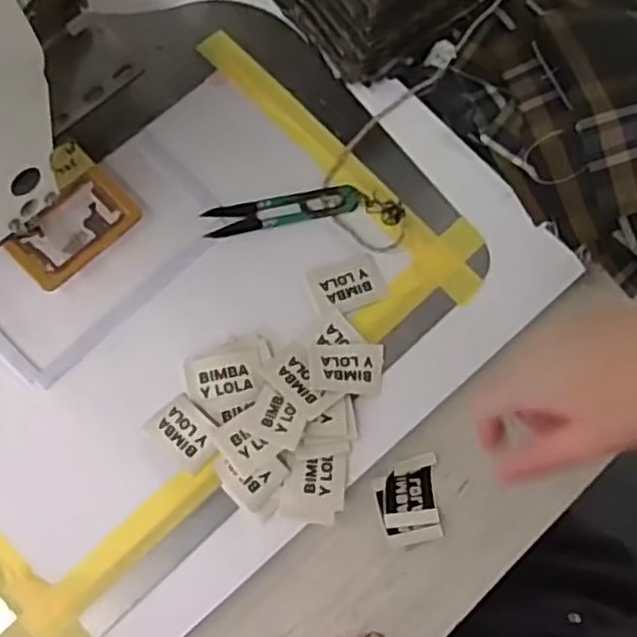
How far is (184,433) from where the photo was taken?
43.0 centimetres

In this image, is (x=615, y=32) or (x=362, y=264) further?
(x=615, y=32)

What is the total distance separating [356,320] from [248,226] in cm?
9.7

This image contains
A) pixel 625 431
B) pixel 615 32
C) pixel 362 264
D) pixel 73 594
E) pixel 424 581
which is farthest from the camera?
pixel 615 32

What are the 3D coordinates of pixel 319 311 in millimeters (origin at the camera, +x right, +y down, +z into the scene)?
(0, -3, 472)

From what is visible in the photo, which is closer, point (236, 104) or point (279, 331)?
point (279, 331)

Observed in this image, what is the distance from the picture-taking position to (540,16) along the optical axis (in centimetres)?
54.6

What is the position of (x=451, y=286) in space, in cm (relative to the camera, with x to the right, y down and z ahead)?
(8.8, -1.9, 48.4)

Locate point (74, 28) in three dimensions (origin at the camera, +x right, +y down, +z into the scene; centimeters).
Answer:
(-16.3, -19.0, 50.0)

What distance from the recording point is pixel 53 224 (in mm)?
485

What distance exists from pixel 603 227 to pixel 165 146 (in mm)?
304

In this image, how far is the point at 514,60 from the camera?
0.537 m

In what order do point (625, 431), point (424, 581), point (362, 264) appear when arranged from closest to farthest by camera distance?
point (625, 431) < point (424, 581) < point (362, 264)

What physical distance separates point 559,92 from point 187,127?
10.09 inches

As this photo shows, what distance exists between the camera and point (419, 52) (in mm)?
548

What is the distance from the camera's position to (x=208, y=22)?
0.550 m

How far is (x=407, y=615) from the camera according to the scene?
1.408ft

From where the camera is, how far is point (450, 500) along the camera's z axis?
0.454 metres

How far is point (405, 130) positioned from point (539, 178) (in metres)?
0.099

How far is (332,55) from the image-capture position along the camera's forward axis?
0.529 m

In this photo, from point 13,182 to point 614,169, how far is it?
1.223ft

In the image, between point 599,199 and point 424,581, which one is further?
point 599,199

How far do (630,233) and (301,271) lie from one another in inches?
8.99
